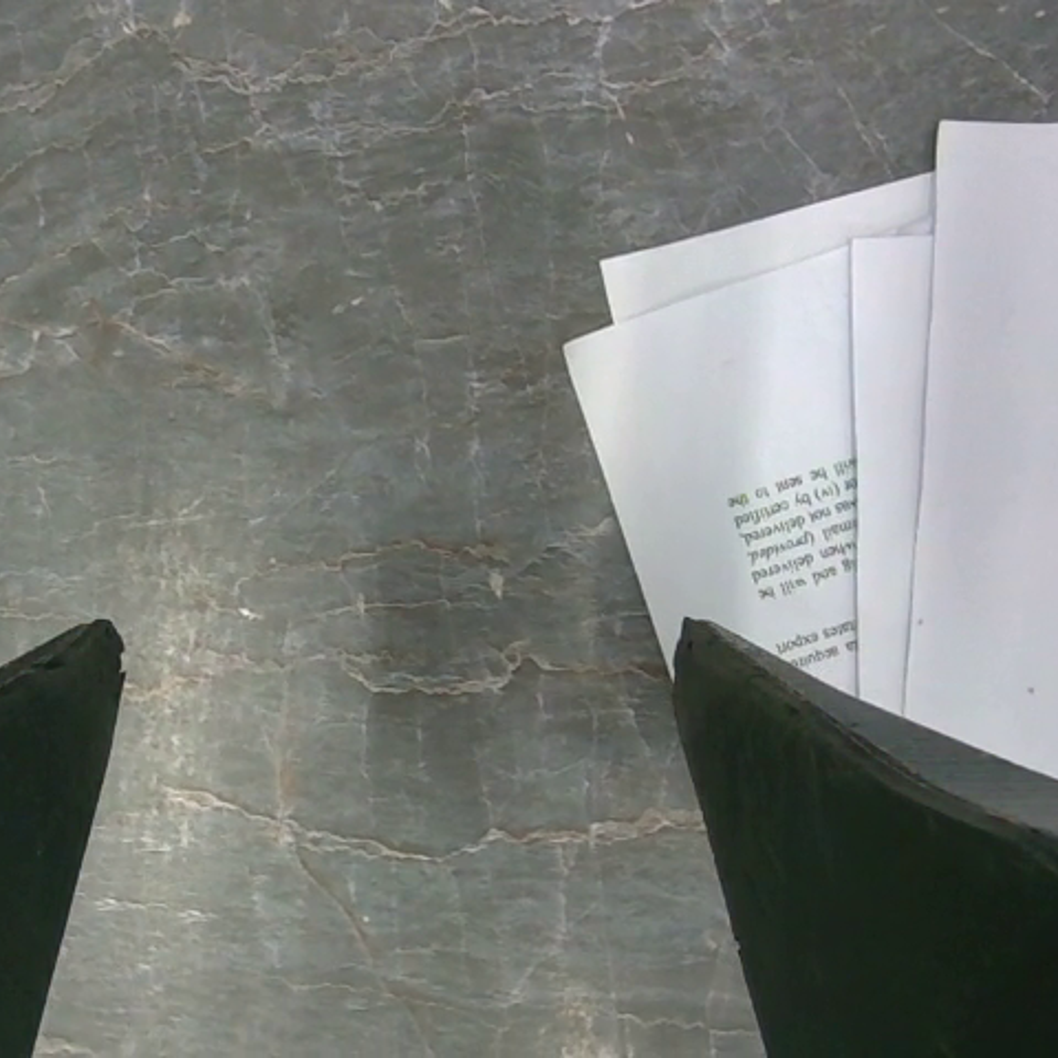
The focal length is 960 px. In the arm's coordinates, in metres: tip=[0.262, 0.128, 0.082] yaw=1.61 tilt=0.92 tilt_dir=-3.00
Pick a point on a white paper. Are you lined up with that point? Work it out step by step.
White paper: at (713, 391)
Where the gripper would land if lowered vertically: (438, 614)
Offset right in the image ≈ 0.063 m
Offset up in the image ≈ 0.051 m
Image right, in the arm's axes = (cos(yaw), sin(yaw)) = (cos(1.61), sin(1.61)) = (-0.039, 0.999)
Image up, in the arm's axes = (-sin(yaw), cos(yaw)) = (-0.999, -0.039)
Move = offset right × image right + offset up × image up = 0.063 × (-0.039, 0.999) + 0.051 × (-0.999, -0.039) = (-0.053, 0.061) m
Target = tip + move = (0.262, 0.128) + (-0.053, 0.061) = (0.209, 0.189) m
Distance to move = √((-0.053)² + 0.061²) = 0.081 m
Lined up (within 0.02 m)? 0.081 ≥ 0.02, so no
